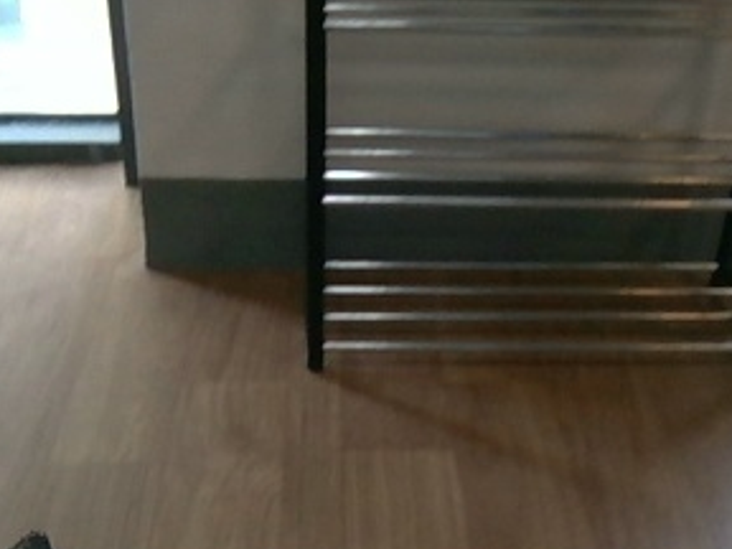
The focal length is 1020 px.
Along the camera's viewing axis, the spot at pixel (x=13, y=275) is 1.24 m out.
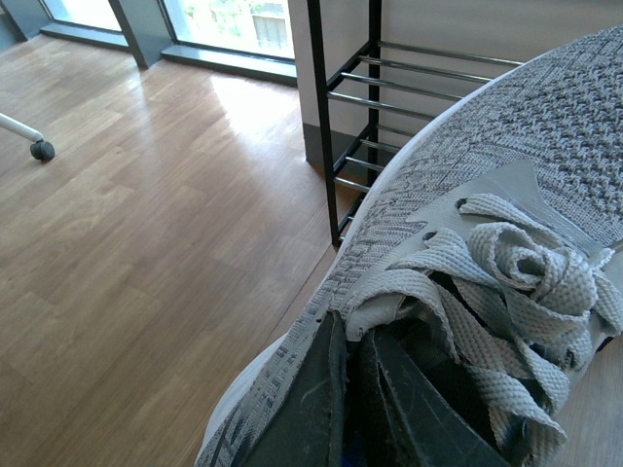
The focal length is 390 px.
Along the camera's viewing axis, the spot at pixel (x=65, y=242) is 1.11 m out.
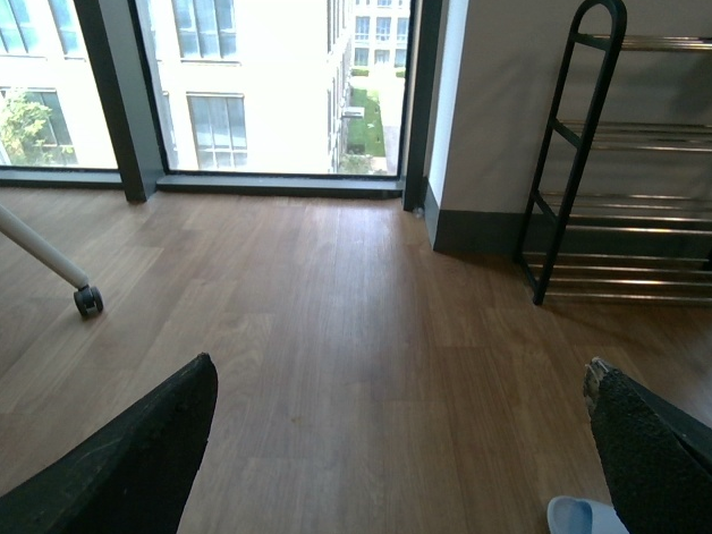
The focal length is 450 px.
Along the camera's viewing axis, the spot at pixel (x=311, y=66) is 1.43 m out.
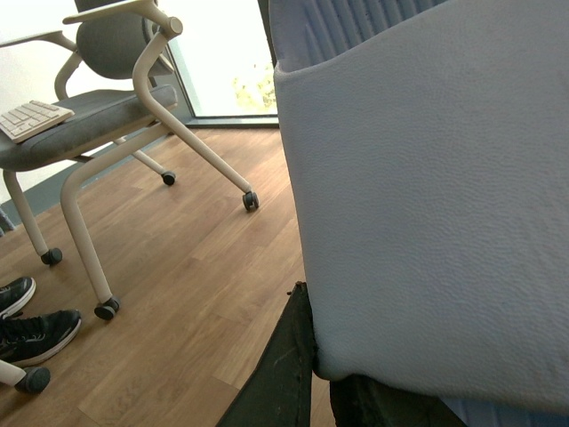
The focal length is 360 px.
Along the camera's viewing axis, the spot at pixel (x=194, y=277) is 0.96 m out.
